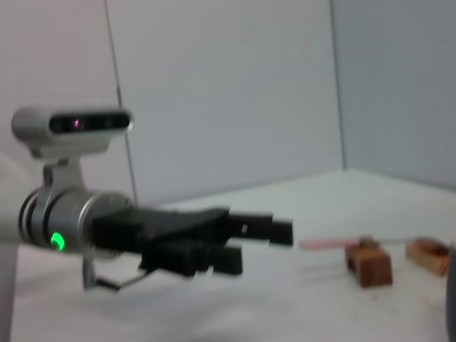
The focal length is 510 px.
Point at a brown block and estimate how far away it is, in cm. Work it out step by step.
Pixel: (368, 261)
Opposite edges: (366, 246), (371, 286)
Size in the image = √((371 − 366)² + (286 − 246)²) = 40 px
Physical size ≈ 3.7 cm
Depth = focal length × physical size ÷ size in the image = 510 × 3.7 ÷ 40 = 47.2 cm
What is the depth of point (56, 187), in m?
0.42
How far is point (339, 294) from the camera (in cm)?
46.3
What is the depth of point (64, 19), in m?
0.79
